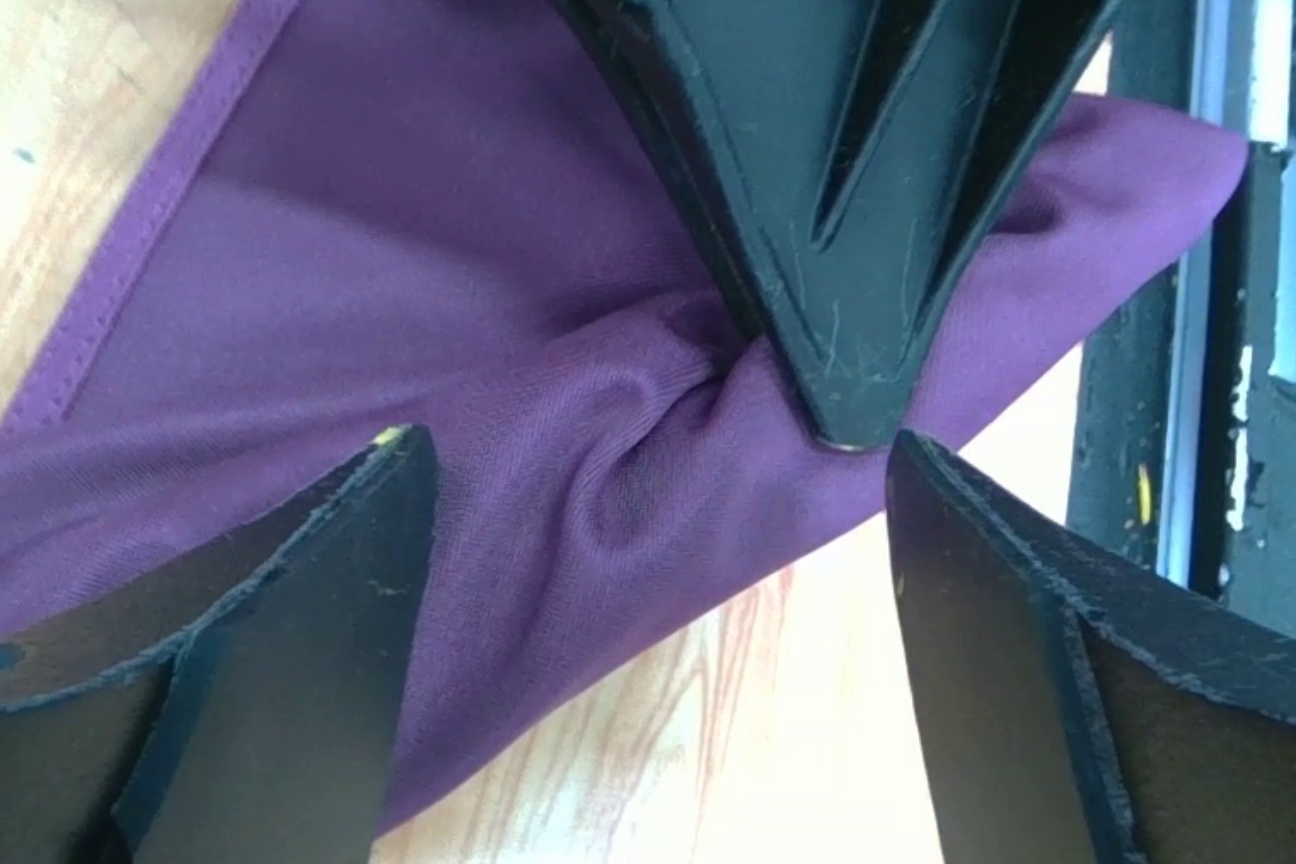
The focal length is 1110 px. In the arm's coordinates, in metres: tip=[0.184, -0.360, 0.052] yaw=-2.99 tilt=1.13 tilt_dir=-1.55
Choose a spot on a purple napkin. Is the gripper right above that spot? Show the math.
Purple napkin: pixel (396, 253)
Where the gripper would land: (623, 479)
Error right in the image ≈ -0.036 m
Error up in the image ≈ 0.039 m
Image right, in the arm's axes = (cos(yaw), sin(yaw)) = (cos(-2.99), sin(-2.99)) = (-0.989, -0.151)
Image up, in the arm's axes = (-sin(yaw), cos(yaw)) = (0.151, -0.989)
Move = error right × image right + error up × image up = -0.036 × (-0.989, -0.151) + 0.039 × (0.151, -0.989) = (0.041, -0.033) m
Target = tip + move = (0.184, -0.360) + (0.041, -0.033) = (0.225, -0.393) m
Length of the move = √(0.041² + (-0.033)²) = 0.053 m
Lined up (within 0.02 m)? 0.053 ≥ 0.02, so no
